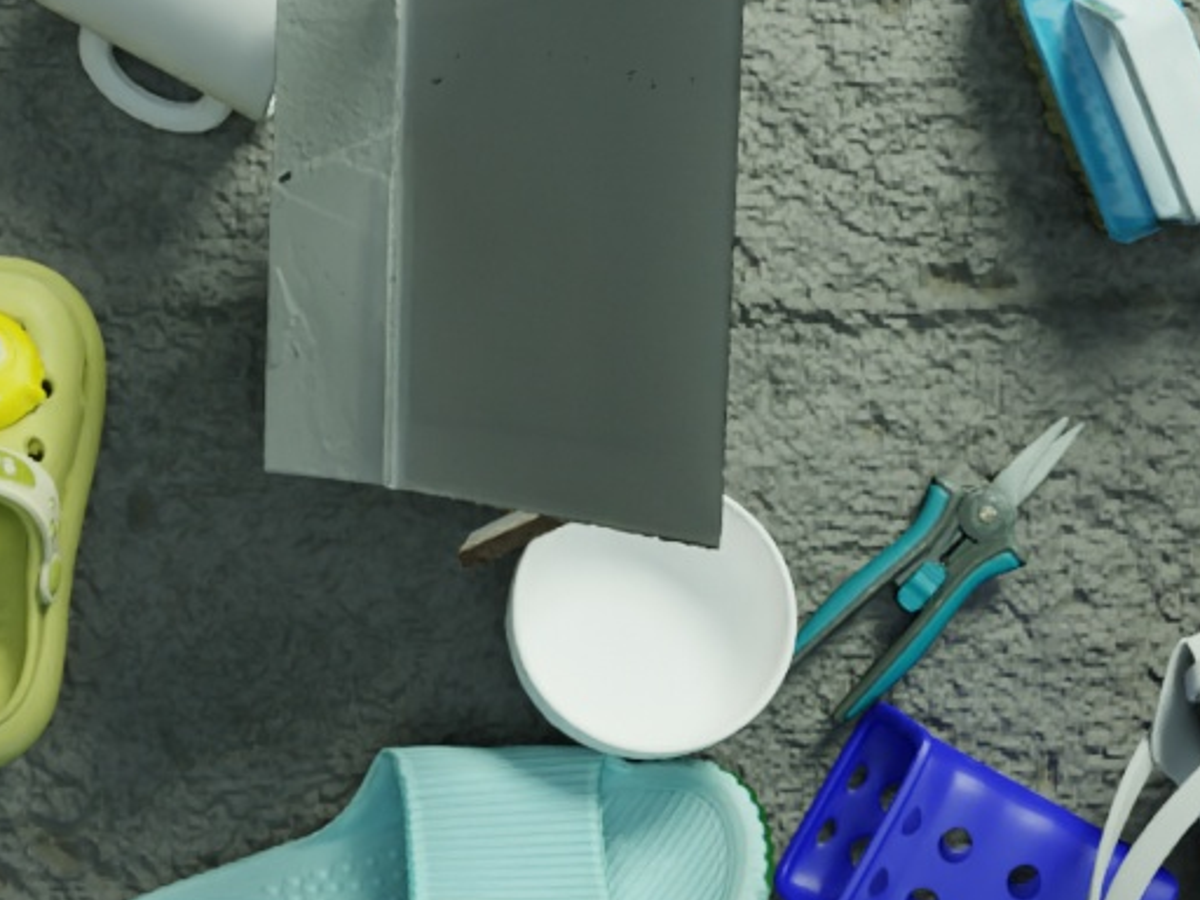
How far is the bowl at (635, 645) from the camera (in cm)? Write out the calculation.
Edge pixels: (505, 625), (799, 625)
Actual size across the line of sight ≈ 10.9 cm
Size in pixels = 799 − 505 = 294 px
Focal length ≈ 2150 px
Distance from the camera = focal length × actual size ÷ size in pixels = 2150 × 10.9 ÷ 294 = 79.7 cm
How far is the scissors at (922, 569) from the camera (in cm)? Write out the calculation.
Edge pixels: (1083, 421), (837, 720)
Actual size across the line of sight ≈ 14.9 cm
Size in pixels = √((1083 − 837)² + (720 − 421)²) = 387 px
Distance from the camera = focal length × actual size ÷ size in pixels = 2150 × 14.9 ÷ 387 = 82.8 cm
